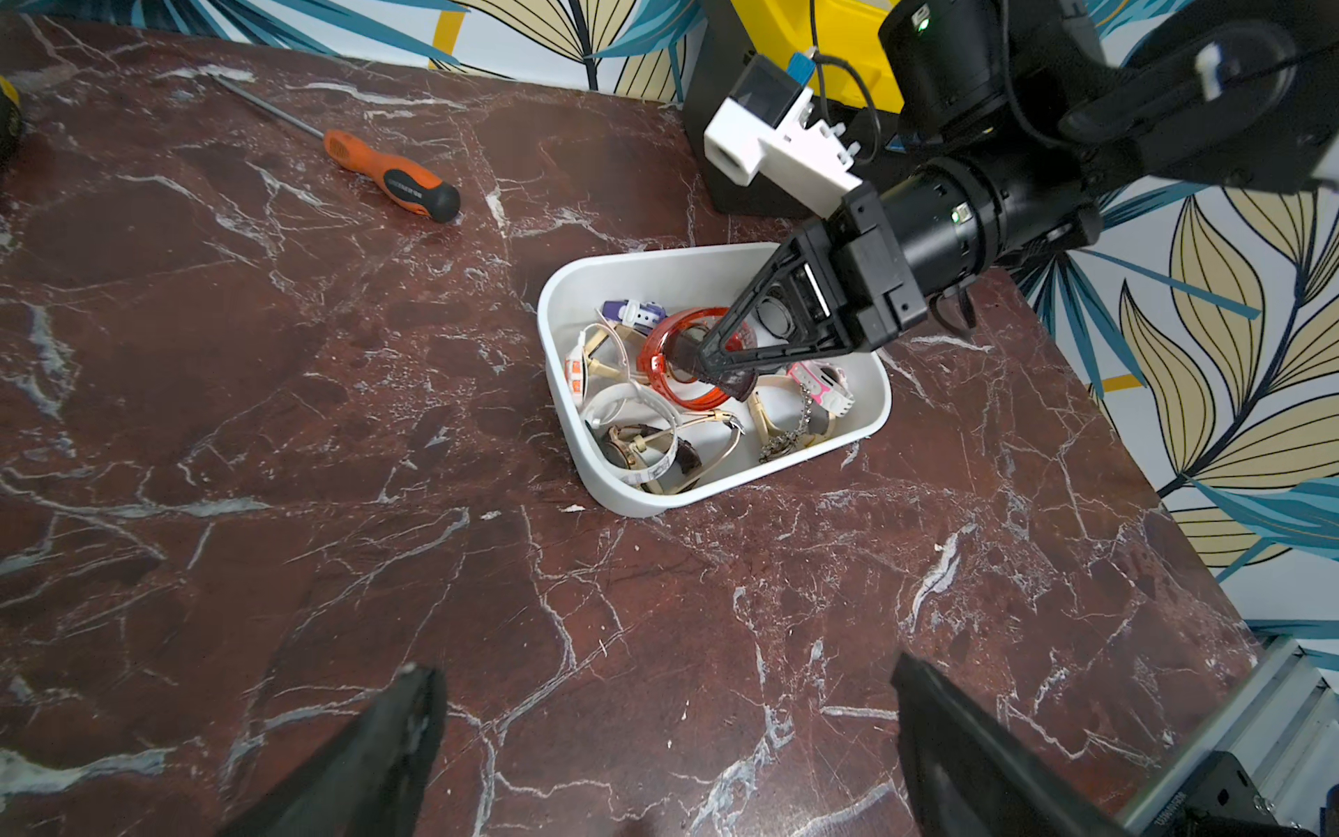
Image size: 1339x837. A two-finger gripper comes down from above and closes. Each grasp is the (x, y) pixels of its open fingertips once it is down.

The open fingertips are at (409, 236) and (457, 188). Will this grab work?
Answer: Yes

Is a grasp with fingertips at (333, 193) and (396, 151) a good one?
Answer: Yes

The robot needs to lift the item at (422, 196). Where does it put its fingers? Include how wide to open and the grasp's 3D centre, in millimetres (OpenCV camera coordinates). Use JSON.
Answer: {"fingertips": [[357, 206], [476, 199]], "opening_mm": 82, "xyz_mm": [-187, -151, 353]}

